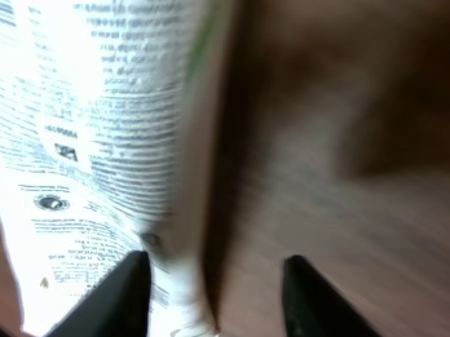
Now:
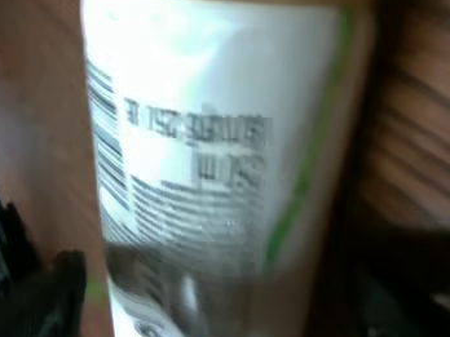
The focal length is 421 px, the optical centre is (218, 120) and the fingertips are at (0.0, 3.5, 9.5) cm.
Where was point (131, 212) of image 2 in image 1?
[29, 57]
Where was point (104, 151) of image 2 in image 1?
out of view
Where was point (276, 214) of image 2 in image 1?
[196, 30]
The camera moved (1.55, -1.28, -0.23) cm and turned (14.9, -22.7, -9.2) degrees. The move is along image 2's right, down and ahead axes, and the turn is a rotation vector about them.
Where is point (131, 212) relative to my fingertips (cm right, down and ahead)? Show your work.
Match in image 1: (29, 57)
Lens distortion: small
With the camera's turn undone = (29, 57) rotated by (-14.9, 22.7, 9.2) degrees = (211, 155)
Shift in x = 211 - 131 = 80 px
Pixels from centre = 211 - 218 = -7 px
Depth = (focal length * move right - pixels from centre * move ahead) / shift = (421 * 1.55 - (-7) * (-0.23)) / 80 = (652.55 - 1.61) / 80 = 650.94 / 80 = 8.1 cm
Right of the camera = (x - centre x) * depth / focal length = (131 - 218) * 8.1 / 421 = -1.7 cm
Down from the camera = (y - centre y) * depth / focal length = (212 - 120) * 8.1 / 421 = 1.8 cm
From the fingertips = (right, down, depth) - fingertips = (-1.7, 1.8, 8.1) - (0.0, 3.5, 9.5) = (-1.7, -1.7, -1.4) cm
Between the fingers? no
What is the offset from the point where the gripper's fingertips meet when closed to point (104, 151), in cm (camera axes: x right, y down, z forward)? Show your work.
Match in image 1: out of view, so can't triangulate
Depth: about 8.3 cm
Right of the camera = (x - centre x) * depth / focal length = (104 - 218) * 8.3 / 421 = -2.2 cm
Down from the camera = (y - centre y) * depth / focal length = (151 - 120) * 8.3 / 421 = 0.6 cm
From the fingertips = (right, down, depth) - fingertips = (-2.2, 0.6, 8.3) - (0.0, 3.5, 9.5) = (-2.2, -2.9, -1.2) cm
Between the fingers? no
